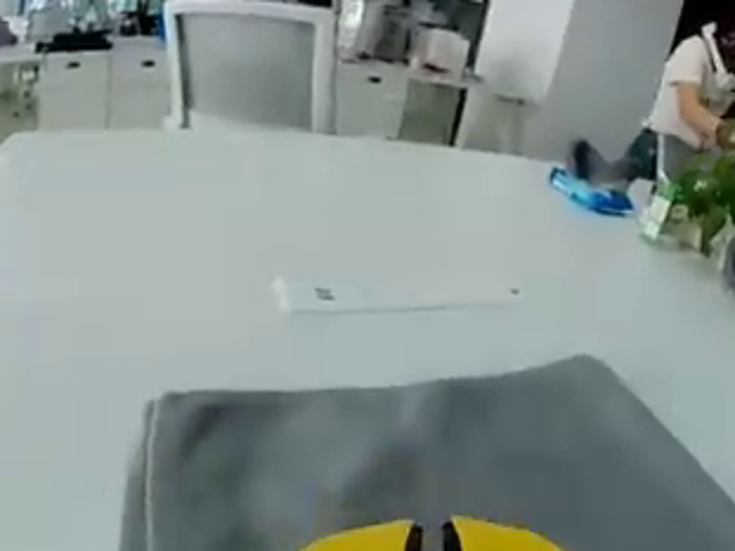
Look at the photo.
The photo places pixel column 641, row 22 at a depth of 116.3 inches.
Measured from the camera, the farther of pixel column 433, row 43 and pixel column 488, row 537 is pixel column 433, row 43.
Of the pair pixel column 249, row 214 and pixel column 504, row 436, the one farther out is pixel column 249, row 214.
